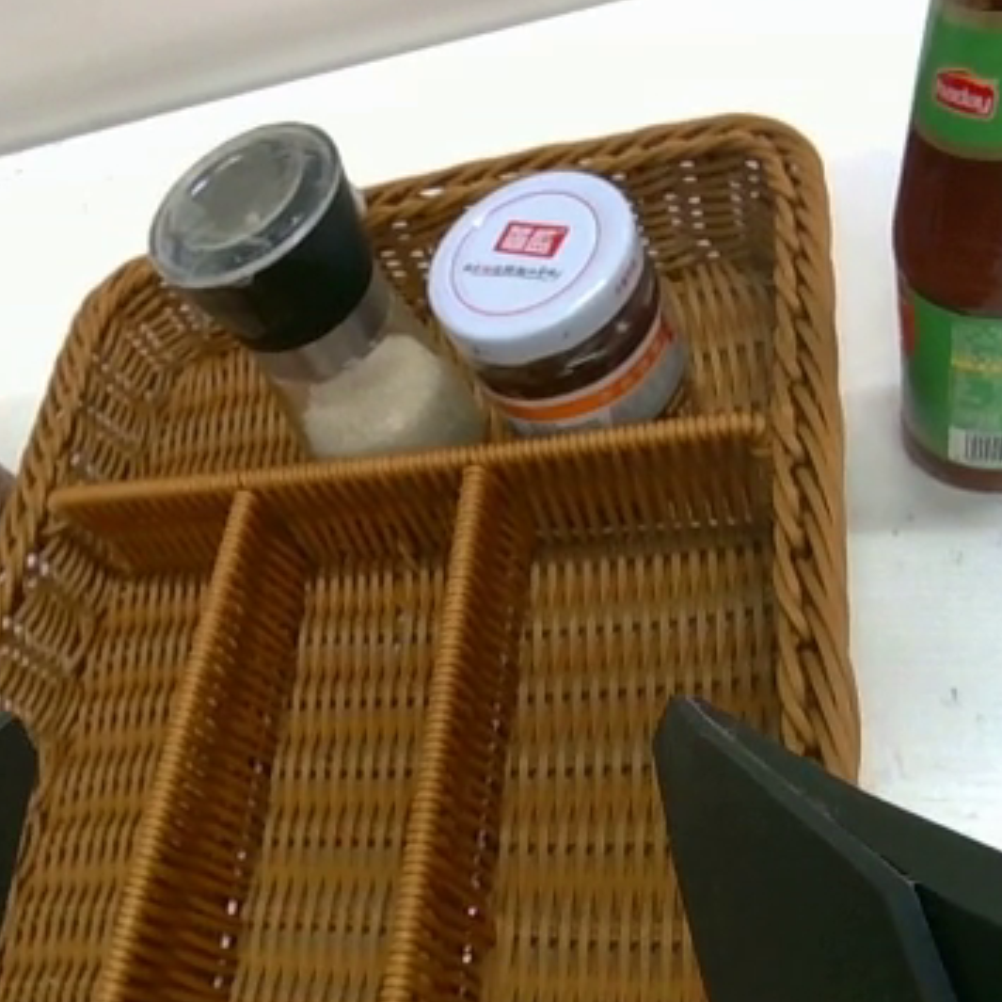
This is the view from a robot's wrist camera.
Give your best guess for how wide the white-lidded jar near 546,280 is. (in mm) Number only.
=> 57
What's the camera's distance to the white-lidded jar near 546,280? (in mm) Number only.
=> 304
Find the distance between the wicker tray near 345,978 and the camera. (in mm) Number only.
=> 333
